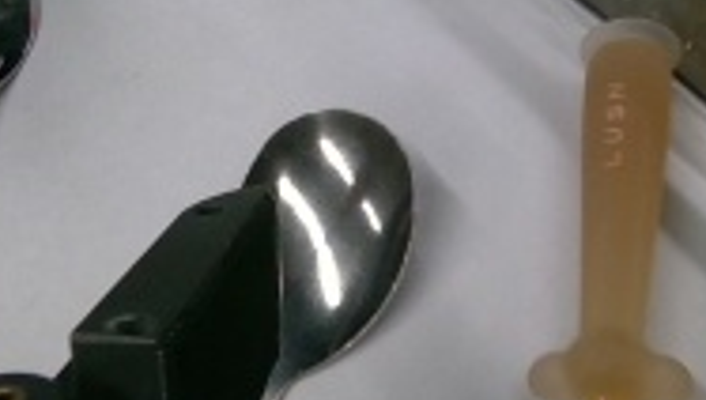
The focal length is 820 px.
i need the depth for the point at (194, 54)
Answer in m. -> 0.207 metres
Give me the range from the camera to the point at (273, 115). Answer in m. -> 0.191 metres
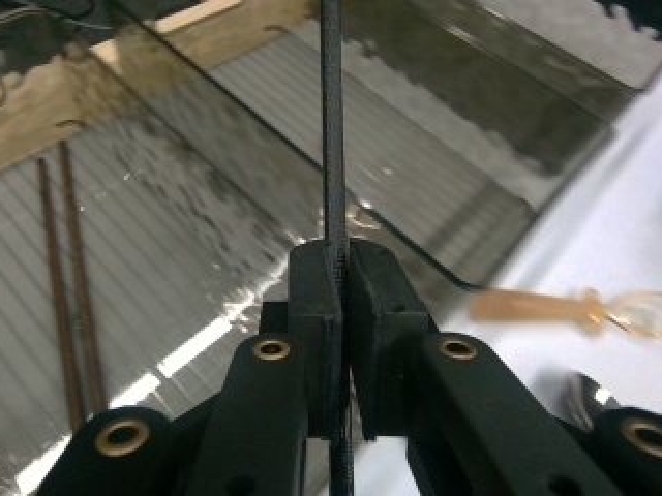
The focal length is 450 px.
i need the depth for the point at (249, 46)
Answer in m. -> 0.354 metres
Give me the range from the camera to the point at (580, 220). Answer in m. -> 0.324 metres
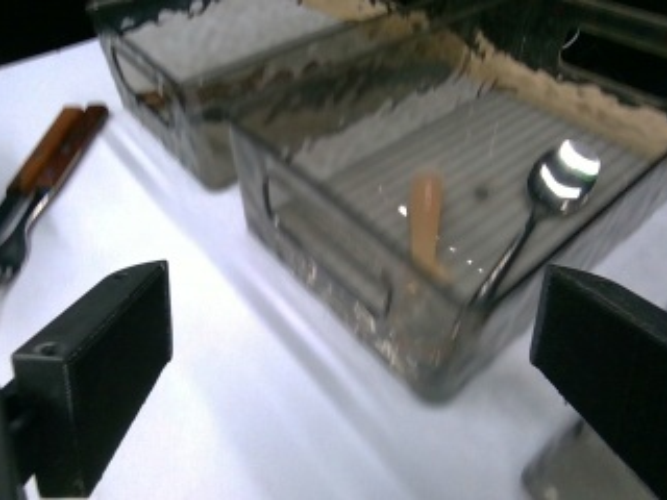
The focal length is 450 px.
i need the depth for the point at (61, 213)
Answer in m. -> 0.279 metres
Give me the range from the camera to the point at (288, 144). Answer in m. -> 0.258 metres
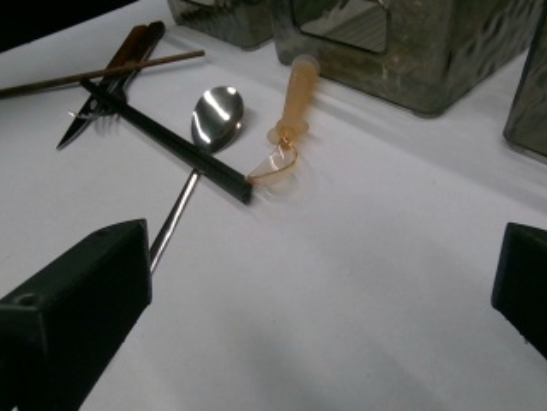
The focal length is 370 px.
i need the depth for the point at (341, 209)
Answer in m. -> 0.184 metres
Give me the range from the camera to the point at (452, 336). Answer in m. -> 0.132 metres
